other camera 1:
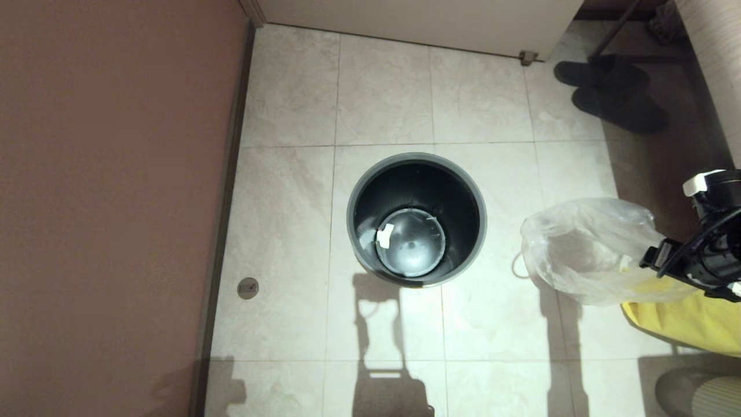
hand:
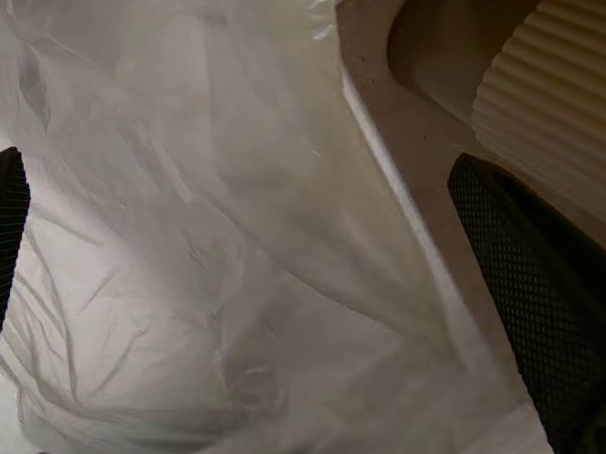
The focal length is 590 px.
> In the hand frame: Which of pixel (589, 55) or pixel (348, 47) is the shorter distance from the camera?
Closer: pixel (589, 55)
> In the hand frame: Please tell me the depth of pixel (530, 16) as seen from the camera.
Estimated at 406 millimeters.
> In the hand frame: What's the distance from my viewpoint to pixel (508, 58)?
It's 410 millimeters away.
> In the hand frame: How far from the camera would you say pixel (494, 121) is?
Roughly 436 millimeters.
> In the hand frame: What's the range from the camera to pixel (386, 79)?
Pixel (386, 79) sits about 533 millimeters away.
